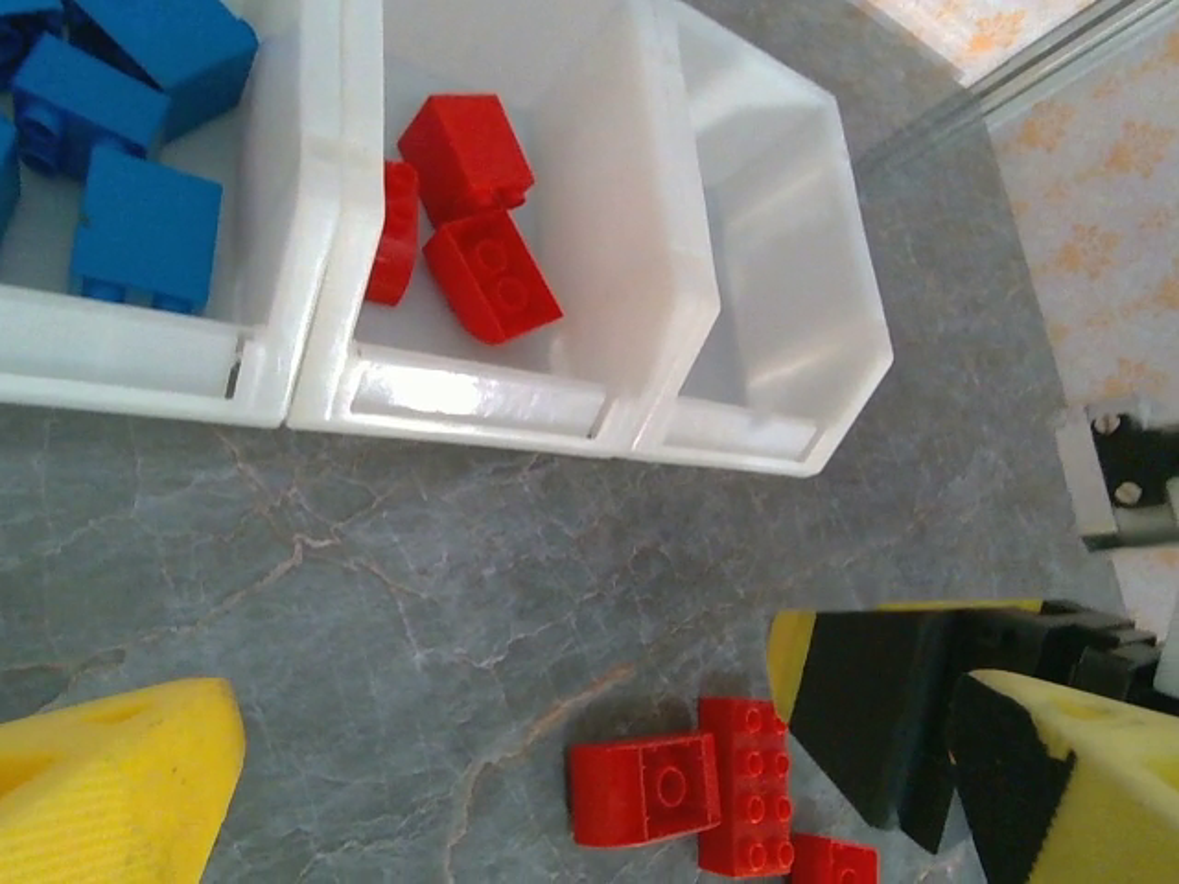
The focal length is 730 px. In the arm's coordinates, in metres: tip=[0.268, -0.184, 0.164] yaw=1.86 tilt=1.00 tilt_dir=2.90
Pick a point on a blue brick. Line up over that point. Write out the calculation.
Blue brick: pixel (76, 102)
Where the gripper would land: (269, 717)
Offset right in the image ≈ -0.080 m
Offset up in the image ≈ 0.153 m
Image right, in the arm's axes = (cos(yaw), sin(yaw)) = (cos(1.86), sin(1.86)) = (-0.285, 0.958)
Image up, in the arm's axes = (-sin(yaw), cos(yaw)) = (-0.958, -0.285)
Move = offset right * image right + offset up * image up = -0.080 * (-0.285, 0.958) + 0.153 * (-0.958, -0.285) = (-0.124, -0.120) m
Target = tip + move = (0.268, -0.184) + (-0.124, -0.120) = (0.144, -0.304) m
Length of the move = sqrt((-0.124)^2 + (-0.120)^2) = 0.173 m
Already lined up (within 0.02 m)? 0.173 >= 0.02, so no
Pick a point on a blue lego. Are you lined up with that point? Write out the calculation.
Blue lego: pixel (144, 244)
Where the gripper would land: (269, 717)
Offset right in the image ≈ -0.057 m
Offset up in the image ≈ 0.118 m
Image right, in the arm's axes = (cos(yaw), sin(yaw)) = (cos(1.86), sin(1.86)) = (-0.285, 0.958)
Image up, in the arm's axes = (-sin(yaw), cos(yaw)) = (-0.958, -0.285)
Move = offset right * image right + offset up * image up = -0.057 * (-0.285, 0.958) + 0.118 * (-0.958, -0.285) = (-0.097, -0.088) m
Target = tip + move = (0.268, -0.184) + (-0.097, -0.088) = (0.171, -0.272) m
Length of the move = sqrt((-0.097)^2 + (-0.088)^2) = 0.131 m
Lined up (within 0.02 m)? 0.131 >= 0.02, so no
